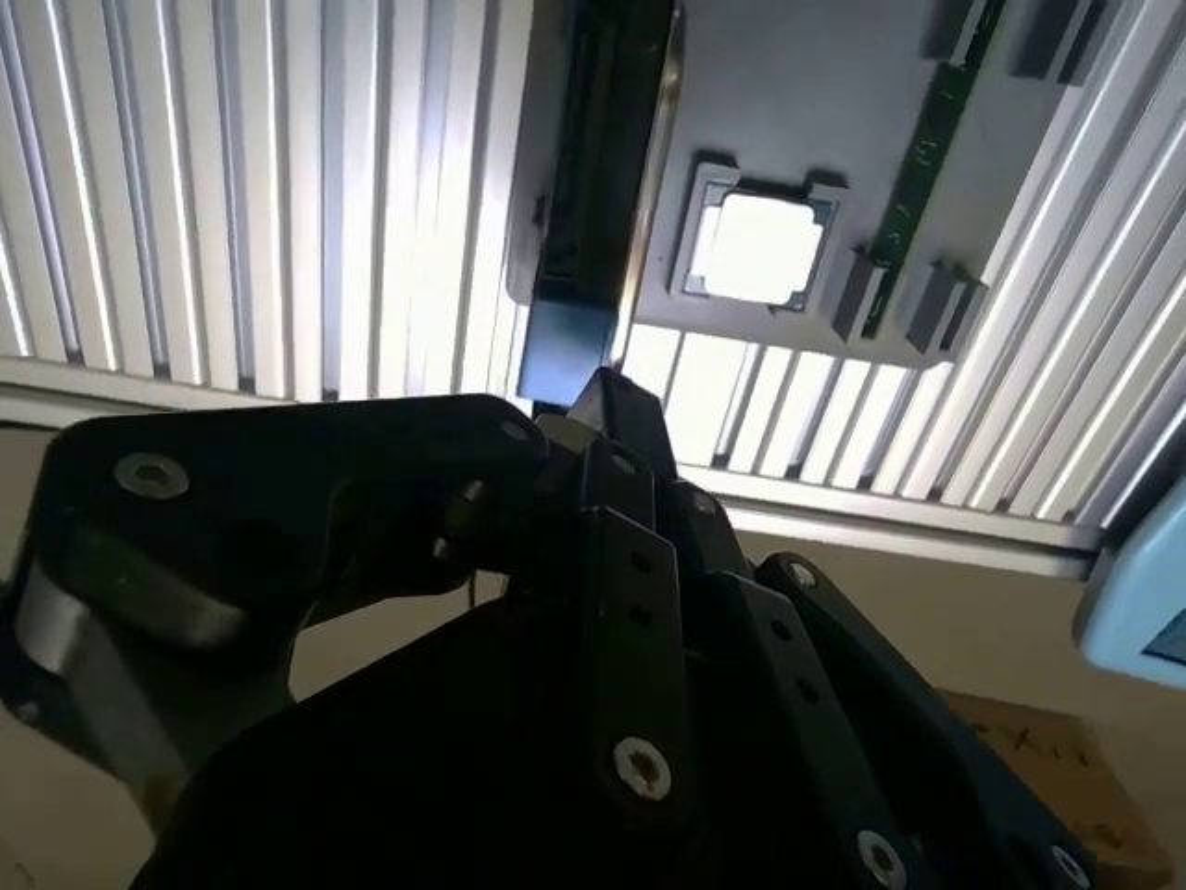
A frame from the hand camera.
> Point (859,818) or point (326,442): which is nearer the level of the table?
point (326,442)
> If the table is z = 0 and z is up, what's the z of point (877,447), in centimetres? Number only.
0.0
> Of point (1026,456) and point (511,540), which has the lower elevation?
point (1026,456)
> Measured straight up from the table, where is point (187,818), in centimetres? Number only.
28.6
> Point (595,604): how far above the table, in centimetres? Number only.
25.8
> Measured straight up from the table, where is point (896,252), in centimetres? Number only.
2.8
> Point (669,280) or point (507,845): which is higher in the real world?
point (507,845)
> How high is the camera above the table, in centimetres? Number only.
31.7
